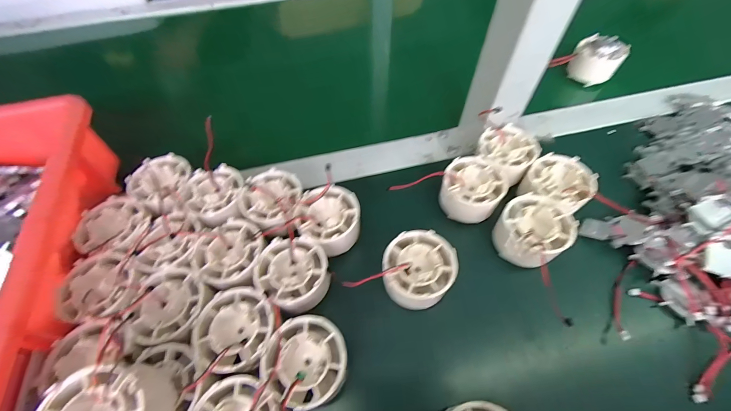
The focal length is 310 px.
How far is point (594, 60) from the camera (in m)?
0.367
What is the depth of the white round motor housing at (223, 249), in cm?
24.0
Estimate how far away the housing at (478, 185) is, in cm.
28.2
